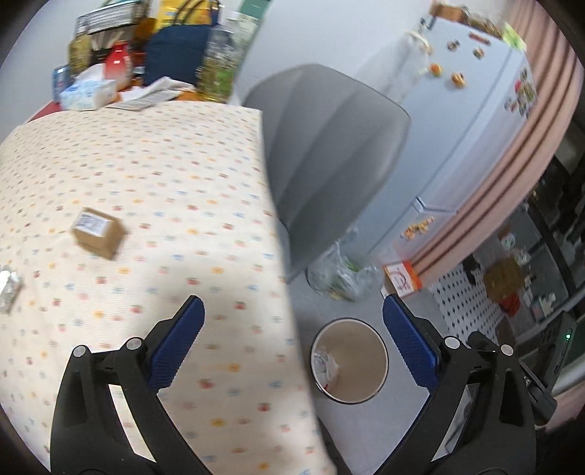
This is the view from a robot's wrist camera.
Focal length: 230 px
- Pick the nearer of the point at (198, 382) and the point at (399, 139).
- the point at (198, 382)
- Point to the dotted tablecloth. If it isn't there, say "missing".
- (165, 164)
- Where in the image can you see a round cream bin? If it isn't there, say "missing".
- (362, 380)
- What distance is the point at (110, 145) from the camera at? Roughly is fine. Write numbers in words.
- nine inches
